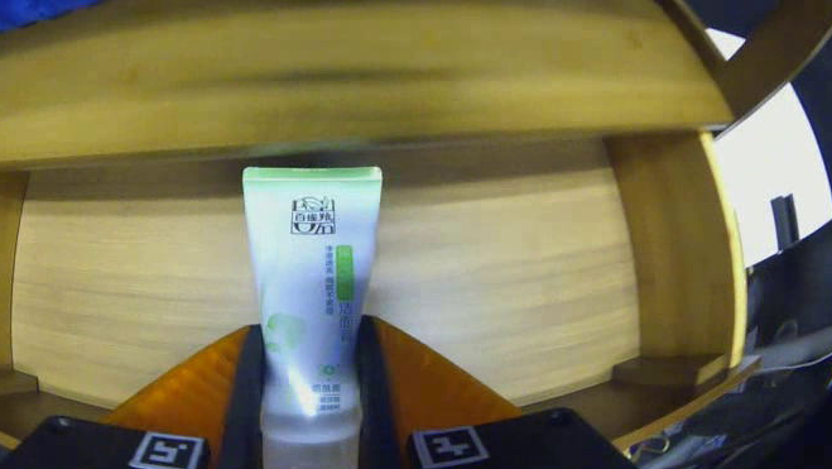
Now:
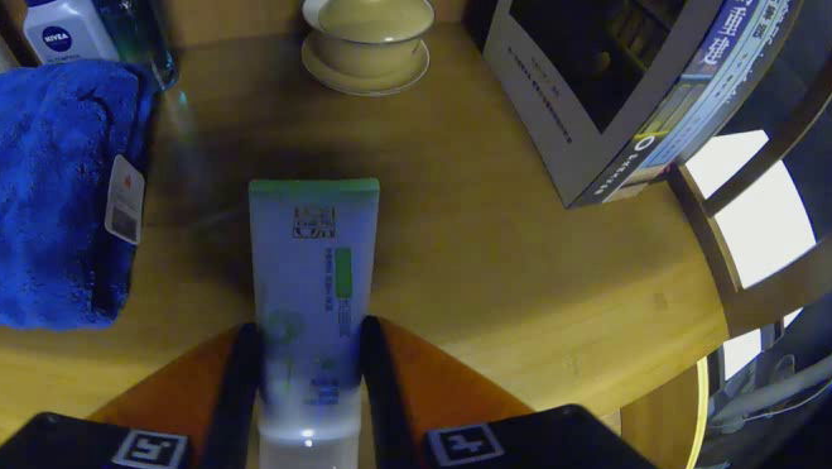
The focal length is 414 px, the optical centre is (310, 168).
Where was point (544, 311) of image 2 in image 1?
[506, 12]
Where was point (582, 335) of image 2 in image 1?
[550, 39]
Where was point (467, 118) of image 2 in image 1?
out of view
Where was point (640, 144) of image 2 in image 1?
out of view
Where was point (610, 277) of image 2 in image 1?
[573, 10]
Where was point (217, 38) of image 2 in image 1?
out of view
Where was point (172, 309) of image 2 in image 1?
[170, 1]
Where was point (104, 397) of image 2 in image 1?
[86, 72]
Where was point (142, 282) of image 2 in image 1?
out of view
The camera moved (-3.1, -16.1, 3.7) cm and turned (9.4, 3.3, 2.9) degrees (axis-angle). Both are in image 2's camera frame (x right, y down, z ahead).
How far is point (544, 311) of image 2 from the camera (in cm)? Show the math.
Match in image 1: (506, 12)
Lens distortion: too large to triangulate
Depth ≈ 18.5 cm
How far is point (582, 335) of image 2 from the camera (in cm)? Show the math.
Match in image 1: (550, 39)
Lens distortion: too large to triangulate
Depth ≈ 17.3 cm
